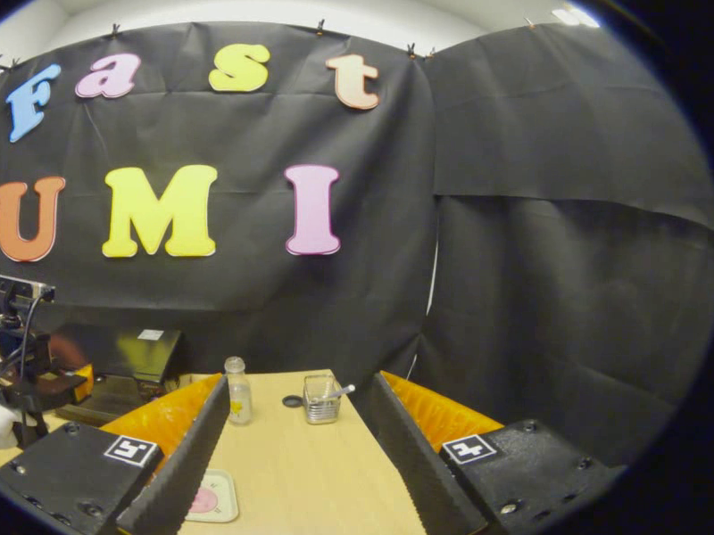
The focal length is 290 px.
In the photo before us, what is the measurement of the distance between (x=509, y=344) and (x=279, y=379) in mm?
647

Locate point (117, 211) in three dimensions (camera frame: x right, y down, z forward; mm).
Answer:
(-666, -188, 591)

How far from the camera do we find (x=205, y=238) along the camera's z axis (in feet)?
2.364

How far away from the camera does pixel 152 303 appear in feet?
2.180

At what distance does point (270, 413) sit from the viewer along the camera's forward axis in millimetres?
555

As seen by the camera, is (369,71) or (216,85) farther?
(369,71)

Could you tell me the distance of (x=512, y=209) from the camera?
0.709 metres

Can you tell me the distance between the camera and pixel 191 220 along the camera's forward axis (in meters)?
0.698

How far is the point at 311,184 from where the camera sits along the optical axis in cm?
81.8

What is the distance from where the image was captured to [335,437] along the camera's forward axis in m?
0.501

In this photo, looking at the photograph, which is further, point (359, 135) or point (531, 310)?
point (359, 135)

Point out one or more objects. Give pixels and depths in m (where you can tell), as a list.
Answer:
- oven [124, 356]: 0.382 m
- small cream plate [215, 496]

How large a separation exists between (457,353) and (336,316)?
42.9 cm

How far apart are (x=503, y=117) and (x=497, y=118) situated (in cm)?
2.4

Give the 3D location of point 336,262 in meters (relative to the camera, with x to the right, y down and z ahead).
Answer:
(-0.064, -0.017, 0.883)

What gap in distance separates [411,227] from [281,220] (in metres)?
0.434

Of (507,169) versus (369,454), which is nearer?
(369,454)

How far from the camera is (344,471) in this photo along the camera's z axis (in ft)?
1.324
